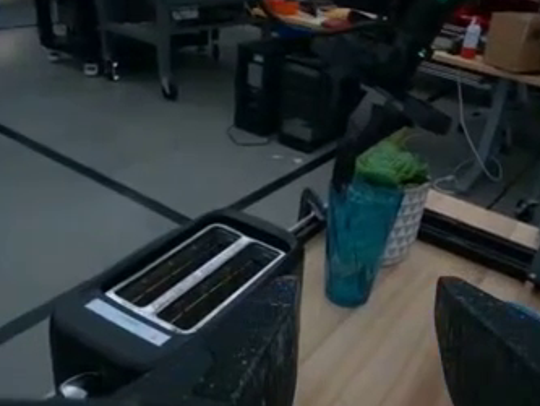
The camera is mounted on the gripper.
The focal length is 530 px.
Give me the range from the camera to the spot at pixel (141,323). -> ~0.39 m
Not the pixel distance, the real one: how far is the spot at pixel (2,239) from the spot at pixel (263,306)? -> ~2.34 m
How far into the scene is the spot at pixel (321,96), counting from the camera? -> ~3.12 m
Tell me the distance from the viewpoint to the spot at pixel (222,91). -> ~4.06 m
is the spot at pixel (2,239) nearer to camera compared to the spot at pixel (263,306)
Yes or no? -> No
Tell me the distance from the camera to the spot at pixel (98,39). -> ~3.97 m
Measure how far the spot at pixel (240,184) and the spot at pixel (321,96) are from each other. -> ~0.77 m
